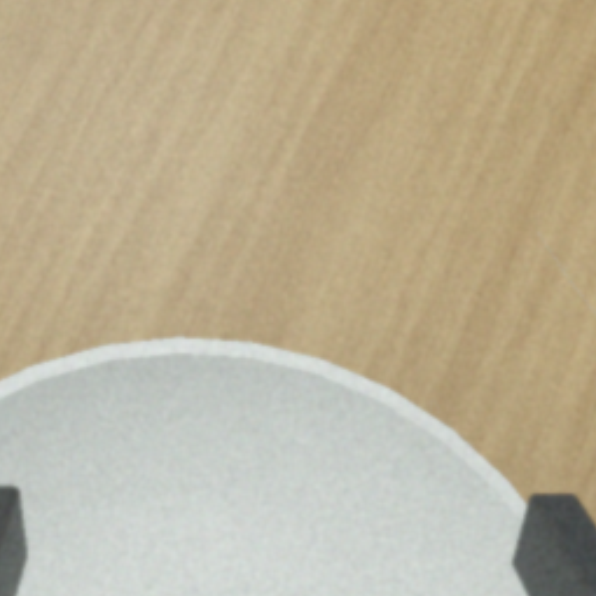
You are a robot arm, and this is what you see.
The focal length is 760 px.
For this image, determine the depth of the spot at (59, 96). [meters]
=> 0.191 m
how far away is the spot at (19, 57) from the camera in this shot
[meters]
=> 0.191 m
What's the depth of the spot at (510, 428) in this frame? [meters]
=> 0.193 m
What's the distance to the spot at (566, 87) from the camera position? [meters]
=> 0.217 m
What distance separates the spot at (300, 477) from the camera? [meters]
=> 0.169 m
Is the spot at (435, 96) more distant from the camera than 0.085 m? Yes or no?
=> yes
